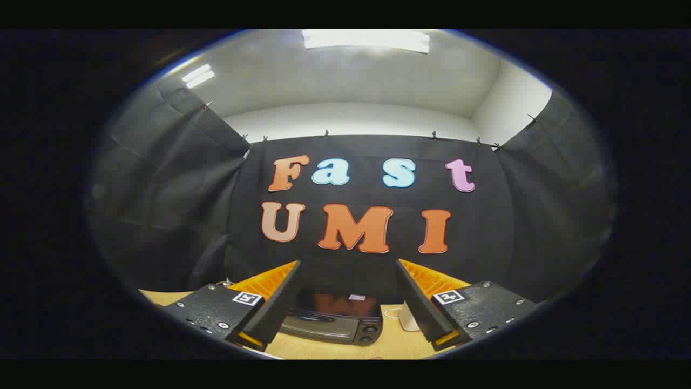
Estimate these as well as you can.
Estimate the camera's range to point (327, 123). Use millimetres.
1844 millimetres.

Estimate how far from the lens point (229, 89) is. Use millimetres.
1480 millimetres.

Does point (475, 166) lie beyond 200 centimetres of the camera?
No.

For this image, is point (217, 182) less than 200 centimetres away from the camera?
Yes.

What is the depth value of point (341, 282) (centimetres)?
79.3 centimetres.

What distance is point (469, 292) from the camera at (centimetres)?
6.5 centimetres.

